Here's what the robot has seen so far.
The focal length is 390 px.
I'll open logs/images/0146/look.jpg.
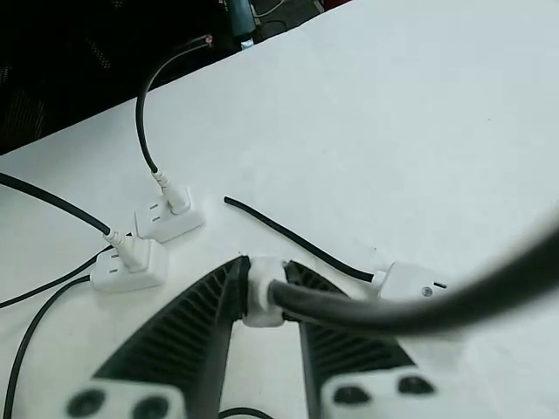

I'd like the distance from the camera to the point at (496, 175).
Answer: Maybe 253 mm.
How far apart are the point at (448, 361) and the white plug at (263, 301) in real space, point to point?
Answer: Looks like 137 mm.
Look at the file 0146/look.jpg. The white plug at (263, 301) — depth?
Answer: Approximately 123 mm.
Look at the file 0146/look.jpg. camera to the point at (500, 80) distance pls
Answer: I'd say 289 mm.
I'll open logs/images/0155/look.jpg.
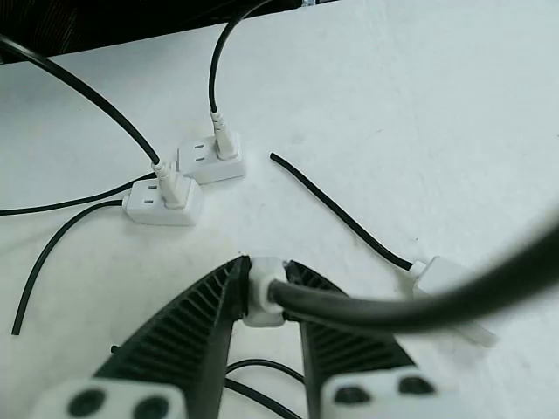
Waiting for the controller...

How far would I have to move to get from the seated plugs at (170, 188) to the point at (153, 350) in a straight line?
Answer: They're about 175 mm apart.
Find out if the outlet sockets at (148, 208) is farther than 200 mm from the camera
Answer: Yes
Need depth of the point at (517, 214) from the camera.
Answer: 247 mm from the camera.
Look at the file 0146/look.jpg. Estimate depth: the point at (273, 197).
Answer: It's about 292 mm away.
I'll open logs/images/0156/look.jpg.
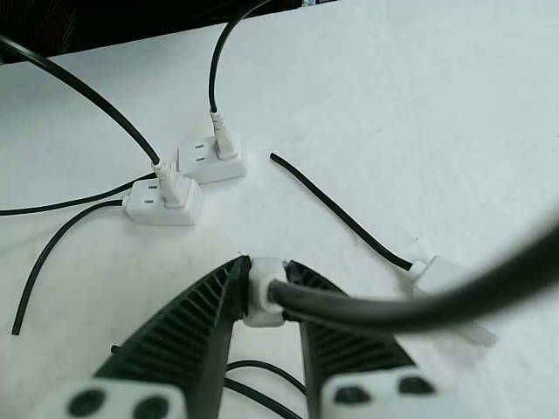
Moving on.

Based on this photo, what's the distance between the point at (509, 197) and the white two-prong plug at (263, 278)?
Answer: About 199 mm apart.
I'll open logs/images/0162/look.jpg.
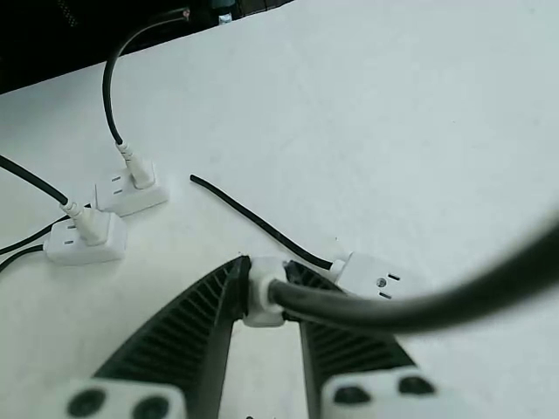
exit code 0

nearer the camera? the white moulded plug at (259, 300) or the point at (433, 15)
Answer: The white moulded plug at (259, 300).
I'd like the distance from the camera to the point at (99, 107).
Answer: Looks like 350 mm.
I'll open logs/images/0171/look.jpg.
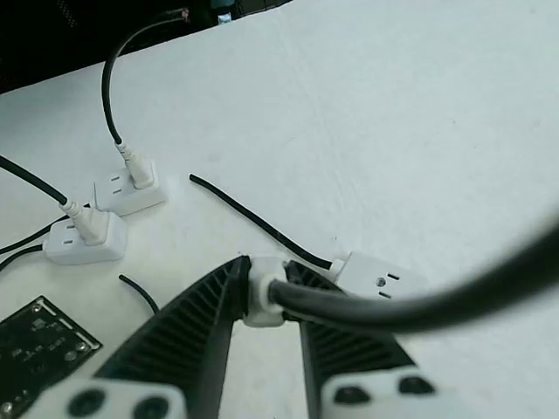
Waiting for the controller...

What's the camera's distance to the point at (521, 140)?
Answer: Somewhere near 271 mm.
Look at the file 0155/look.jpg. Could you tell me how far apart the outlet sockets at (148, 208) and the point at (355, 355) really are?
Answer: Around 214 mm.
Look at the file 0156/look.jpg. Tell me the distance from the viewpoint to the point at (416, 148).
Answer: I'd estimate 280 mm.
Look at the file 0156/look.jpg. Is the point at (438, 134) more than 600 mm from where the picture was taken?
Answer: No
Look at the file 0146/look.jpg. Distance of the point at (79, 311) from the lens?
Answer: 289 mm or so.
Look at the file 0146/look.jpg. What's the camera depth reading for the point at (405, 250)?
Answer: It's 245 mm away.
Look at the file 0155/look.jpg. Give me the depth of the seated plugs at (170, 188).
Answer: The camera is 252 mm from the seated plugs at (170, 188).
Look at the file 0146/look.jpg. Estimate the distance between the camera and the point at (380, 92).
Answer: I'd say 314 mm.
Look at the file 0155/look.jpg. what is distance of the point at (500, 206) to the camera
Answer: The camera is 251 mm from the point at (500, 206).
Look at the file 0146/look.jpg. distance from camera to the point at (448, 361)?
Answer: About 209 mm.
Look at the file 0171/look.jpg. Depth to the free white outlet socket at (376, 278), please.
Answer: About 224 mm from the camera.
